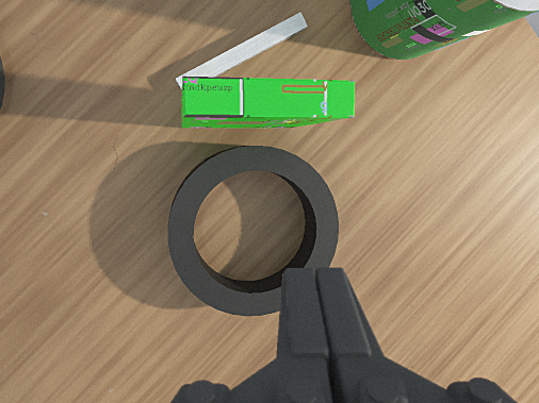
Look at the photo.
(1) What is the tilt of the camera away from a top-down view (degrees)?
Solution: 15
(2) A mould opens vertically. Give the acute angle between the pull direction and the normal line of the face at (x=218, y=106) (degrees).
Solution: 0
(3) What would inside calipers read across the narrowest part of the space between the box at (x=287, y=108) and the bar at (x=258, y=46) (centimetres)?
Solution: 0.5
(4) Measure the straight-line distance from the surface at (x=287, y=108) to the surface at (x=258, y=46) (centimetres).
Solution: 10.3
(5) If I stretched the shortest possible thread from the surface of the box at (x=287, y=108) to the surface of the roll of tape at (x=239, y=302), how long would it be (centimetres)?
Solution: 1.1
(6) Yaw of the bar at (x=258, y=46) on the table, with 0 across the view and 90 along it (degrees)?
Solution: 29
